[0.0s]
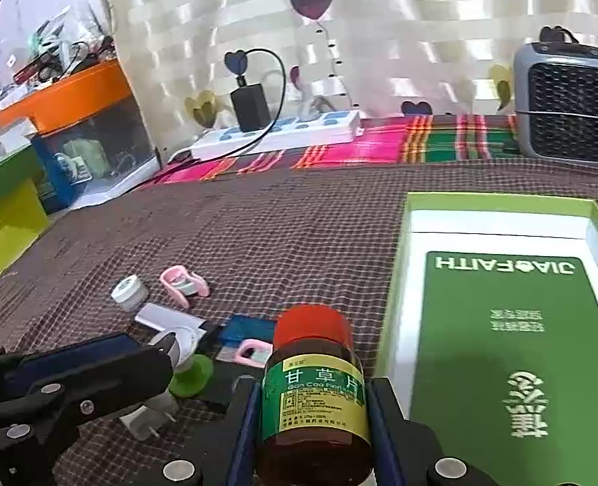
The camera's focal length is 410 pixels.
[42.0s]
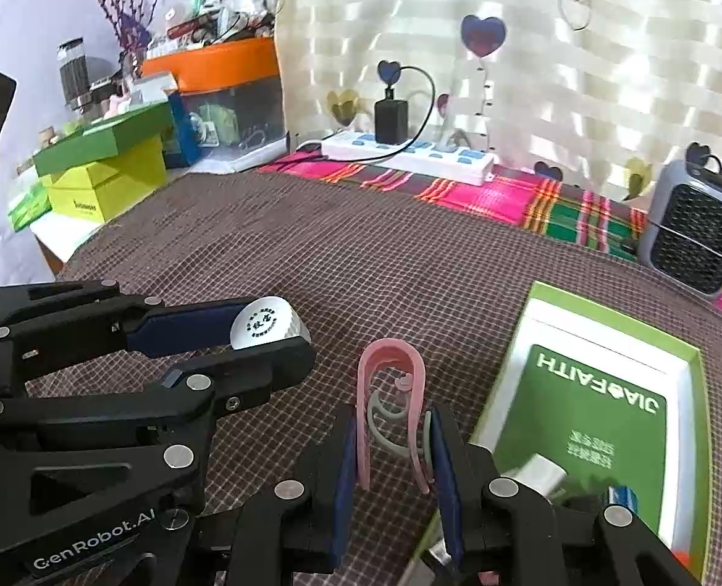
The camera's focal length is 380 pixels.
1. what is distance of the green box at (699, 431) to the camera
about 6.0 in
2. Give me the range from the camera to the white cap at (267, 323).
about 5.1 in
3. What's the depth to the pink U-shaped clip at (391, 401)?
about 4.5 in
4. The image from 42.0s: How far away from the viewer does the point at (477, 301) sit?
about 11.5 in
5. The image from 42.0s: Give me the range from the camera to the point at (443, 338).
about 10.4 in
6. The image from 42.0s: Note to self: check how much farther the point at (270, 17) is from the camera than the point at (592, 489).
about 13.9 in
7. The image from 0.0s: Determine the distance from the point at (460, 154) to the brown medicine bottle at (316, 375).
about 15.4 in
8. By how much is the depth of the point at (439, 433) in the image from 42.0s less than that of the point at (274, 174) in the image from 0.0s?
15.3 in
